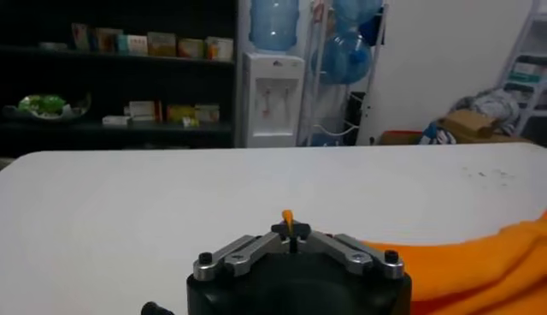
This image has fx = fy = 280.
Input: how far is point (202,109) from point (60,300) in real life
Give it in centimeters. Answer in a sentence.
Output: The distance of point (60,300) from point (202,109) is about 154 centimeters.
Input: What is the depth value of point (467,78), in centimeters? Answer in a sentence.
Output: The camera sees point (467,78) at a depth of 212 centimeters.
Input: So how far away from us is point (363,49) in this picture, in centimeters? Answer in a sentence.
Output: The camera is separated from point (363,49) by 146 centimeters.
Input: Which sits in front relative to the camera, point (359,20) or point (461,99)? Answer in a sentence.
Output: Comparing point (359,20) with point (461,99), the nearer to the camera is point (359,20).
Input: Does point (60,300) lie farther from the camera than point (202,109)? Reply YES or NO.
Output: NO
